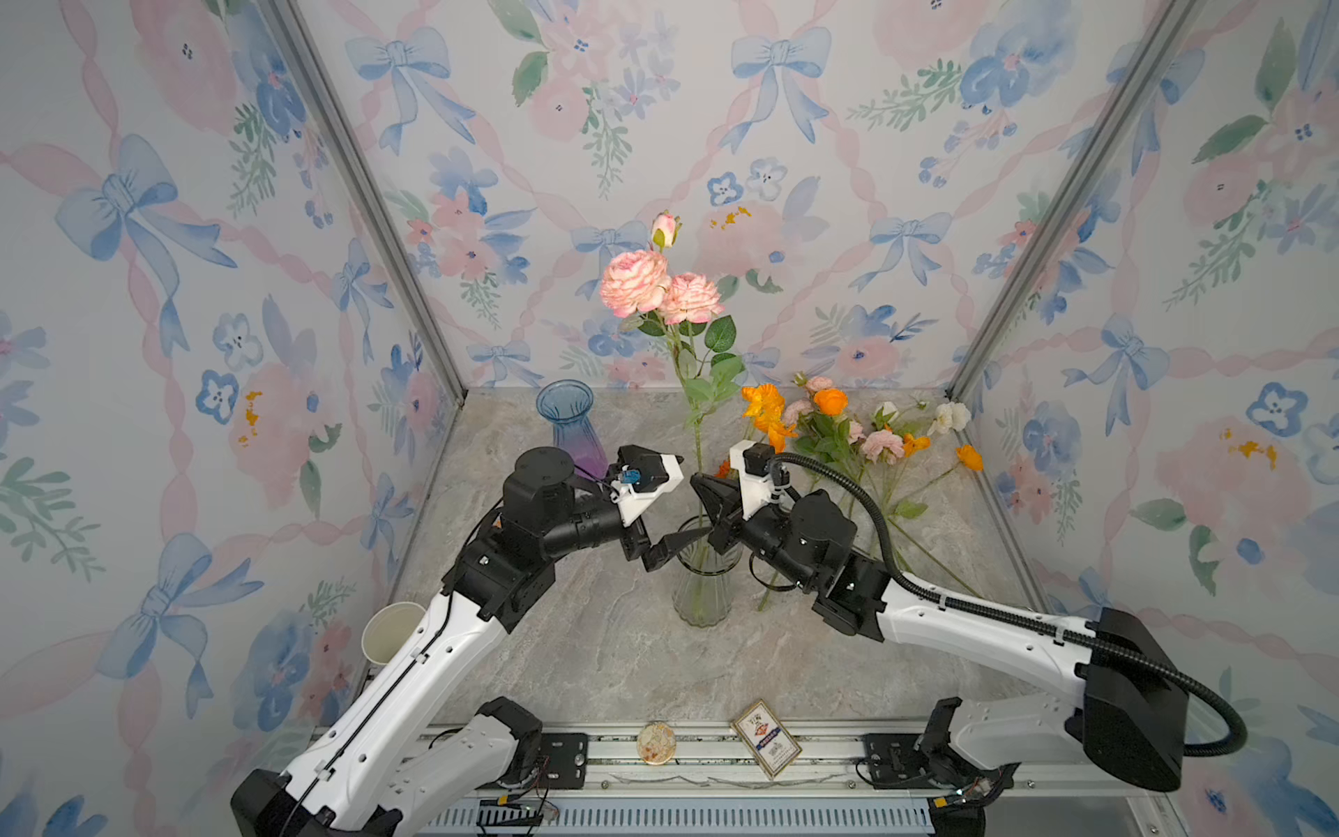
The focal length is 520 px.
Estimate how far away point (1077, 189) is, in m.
0.867
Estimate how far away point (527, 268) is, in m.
1.023
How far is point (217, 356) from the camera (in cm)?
60.4
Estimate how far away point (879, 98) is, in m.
0.806
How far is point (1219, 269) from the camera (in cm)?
66.2
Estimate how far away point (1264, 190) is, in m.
0.610
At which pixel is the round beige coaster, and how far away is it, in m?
(656, 742), 0.775 m
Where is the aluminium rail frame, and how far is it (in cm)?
(699, 789), 73.8 cm
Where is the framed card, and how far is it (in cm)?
(769, 741), 76.2 cm
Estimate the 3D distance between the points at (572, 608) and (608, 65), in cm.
86.2
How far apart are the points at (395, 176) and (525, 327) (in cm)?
35.0
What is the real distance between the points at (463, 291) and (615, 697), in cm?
82.2
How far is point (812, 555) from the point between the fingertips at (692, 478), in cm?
20.7
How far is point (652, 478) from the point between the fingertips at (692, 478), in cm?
21.0
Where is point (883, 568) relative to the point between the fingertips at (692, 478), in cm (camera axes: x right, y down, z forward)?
21.0, 9.4, -12.8
